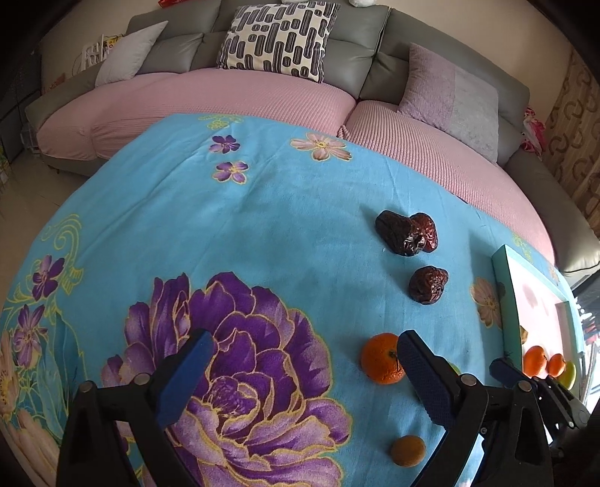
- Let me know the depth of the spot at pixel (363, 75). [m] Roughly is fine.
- 0.64 m.
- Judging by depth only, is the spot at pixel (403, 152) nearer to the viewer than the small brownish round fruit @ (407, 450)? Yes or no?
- No.
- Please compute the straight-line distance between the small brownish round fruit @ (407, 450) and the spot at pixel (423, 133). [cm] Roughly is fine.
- 63 cm.
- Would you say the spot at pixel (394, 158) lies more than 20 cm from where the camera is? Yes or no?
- Yes.
